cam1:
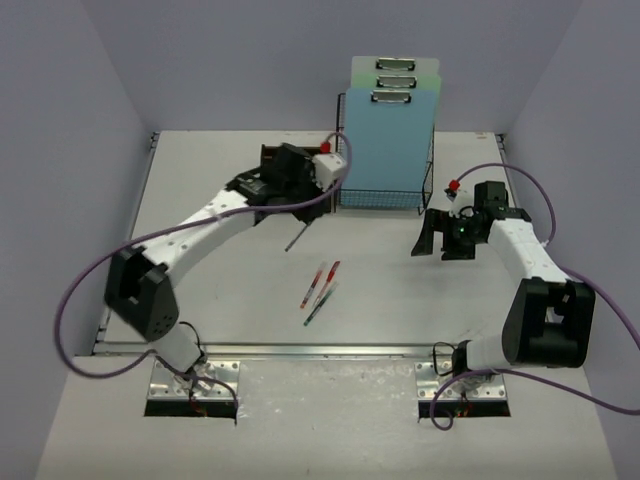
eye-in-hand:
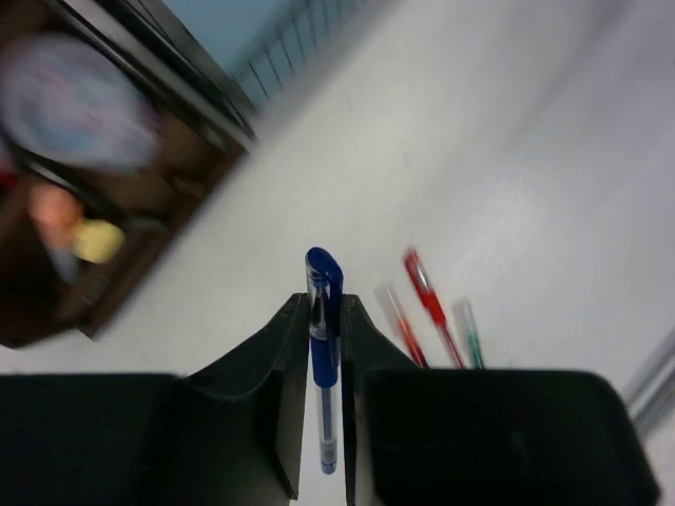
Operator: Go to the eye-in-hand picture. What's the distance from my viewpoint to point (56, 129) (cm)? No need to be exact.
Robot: approx. 21 centimetres
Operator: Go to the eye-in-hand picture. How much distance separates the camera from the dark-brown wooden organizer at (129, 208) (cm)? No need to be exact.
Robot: approx. 26 centimetres
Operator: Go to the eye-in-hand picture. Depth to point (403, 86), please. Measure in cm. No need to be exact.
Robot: approx. 34 centimetres
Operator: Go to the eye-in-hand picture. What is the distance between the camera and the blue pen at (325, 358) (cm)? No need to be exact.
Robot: approx. 16 centimetres
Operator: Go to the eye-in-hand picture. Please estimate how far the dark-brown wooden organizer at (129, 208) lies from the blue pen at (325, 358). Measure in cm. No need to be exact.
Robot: approx. 17 centimetres
